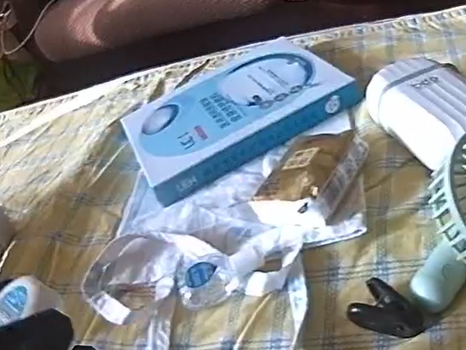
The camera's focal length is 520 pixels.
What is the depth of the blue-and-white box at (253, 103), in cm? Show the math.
True size ≈ 18.4 cm
Endpoints: (140, 164), (328, 63)
Size in the image = √((328 − 140)² + (164 − 63)²) = 213 px
Distance from the camera = focal length × true size ÷ size in the image = 520 × 18.4 ÷ 213 = 44.9 cm
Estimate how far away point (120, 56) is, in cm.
113.7
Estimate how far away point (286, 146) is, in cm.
41.1
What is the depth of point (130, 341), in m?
0.316
